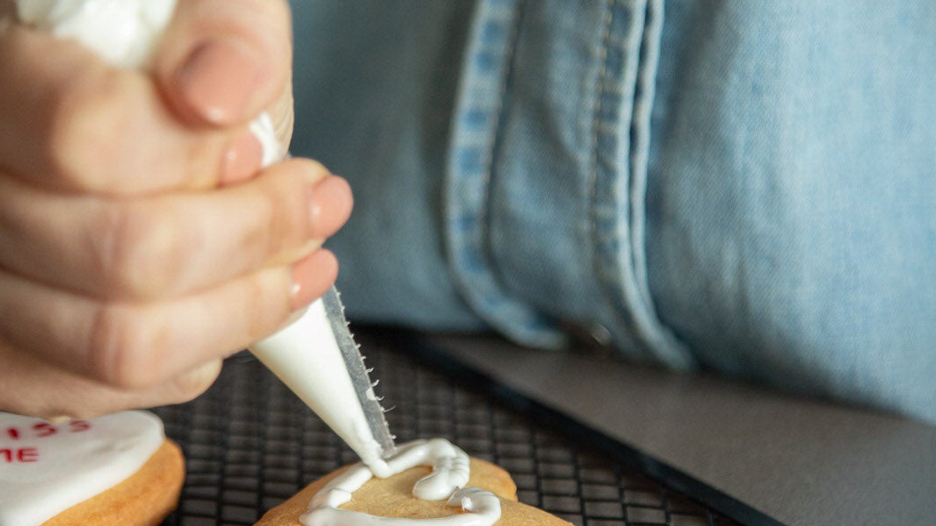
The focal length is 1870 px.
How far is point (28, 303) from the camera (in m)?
0.328
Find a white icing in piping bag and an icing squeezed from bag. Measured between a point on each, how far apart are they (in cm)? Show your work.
White icing in piping bag: pixel (131, 43), depth ≈ 30.7 cm
Icing squeezed from bag: pixel (423, 489), depth ≈ 39.1 cm
Gap in the image plane ≈ 9.7 cm
Depth gap = 39.1 - 30.7 = 8.4 cm
Straight-line distance = √(gap in the image plane² + depth gap²) = √(9.7² + 8.4²) = 12.8 cm
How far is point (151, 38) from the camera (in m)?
0.308
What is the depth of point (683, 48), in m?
0.473
